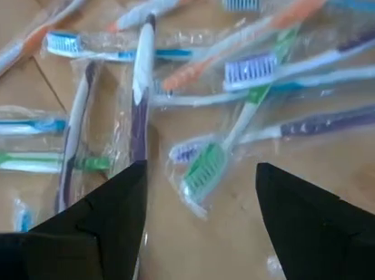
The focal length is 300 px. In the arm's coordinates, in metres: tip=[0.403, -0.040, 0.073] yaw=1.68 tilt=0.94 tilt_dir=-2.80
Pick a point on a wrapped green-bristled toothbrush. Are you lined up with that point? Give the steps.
Wrapped green-bristled toothbrush: at (214, 151)
Where the gripper would land, going straight down: (228, 212)
Gap right in the picture ≈ -0.002 m
Gap up in the picture ≈ 0.027 m
Picture right, in the arm's axes = (cos(yaw), sin(yaw)) = (cos(1.68), sin(1.68)) = (-0.109, 0.994)
Picture up, in the arm's axes = (-sin(yaw), cos(yaw)) = (-0.994, -0.109)
Move = gap right × picture right + gap up × picture up = -0.002 × (-0.109, 0.994) + 0.027 × (-0.994, -0.109) = (-0.027, -0.005) m
New position = tip + move = (0.403, -0.040) + (-0.027, -0.005) = (0.376, -0.045) m
Length of the move = √((-0.027)² + (-0.005)²) = 0.027 m
Lined up (within 0.02 m)? 0.027 ≥ 0.02, so no
